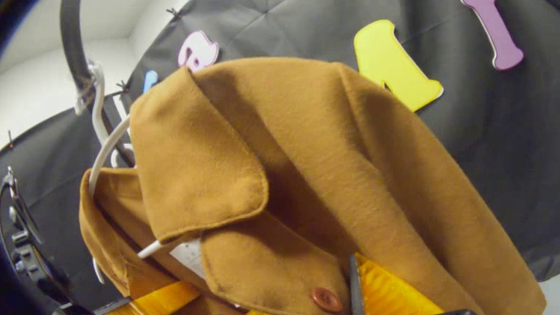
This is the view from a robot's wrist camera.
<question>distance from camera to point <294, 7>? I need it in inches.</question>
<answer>Approx. 22.7 in.</answer>
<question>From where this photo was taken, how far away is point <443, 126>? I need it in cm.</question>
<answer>Approx. 50.9 cm.</answer>
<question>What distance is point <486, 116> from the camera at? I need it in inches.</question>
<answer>Approx. 17.7 in.</answer>
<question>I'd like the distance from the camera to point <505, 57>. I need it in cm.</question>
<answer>Approx. 36.5 cm.</answer>
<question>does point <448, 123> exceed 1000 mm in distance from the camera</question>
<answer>Nope.</answer>
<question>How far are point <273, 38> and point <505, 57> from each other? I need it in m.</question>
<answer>Approx. 0.663 m.</answer>
